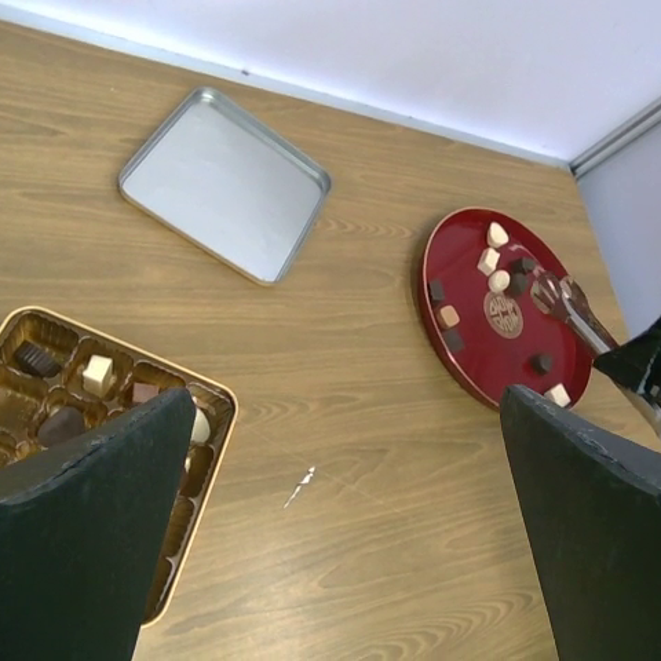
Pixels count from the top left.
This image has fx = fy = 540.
Q1. Would you mind estimating how wide the silver square tray near (215, 175) is? No need to be exact.
A1. Approximately 0.19 meters

Q2. How far is the red plate near (503, 329) from where the picture was taken? No need to be exact.
A2. Approximately 0.71 meters

Q3. What's the depth to the silver square tray near (215, 175)? No need to be exact.
A3. Approximately 0.58 meters

Q4. How far do you reckon the red plate near (503, 329) is from the chocolate near (35, 361)? No need to be exact.
A4. Approximately 0.54 meters

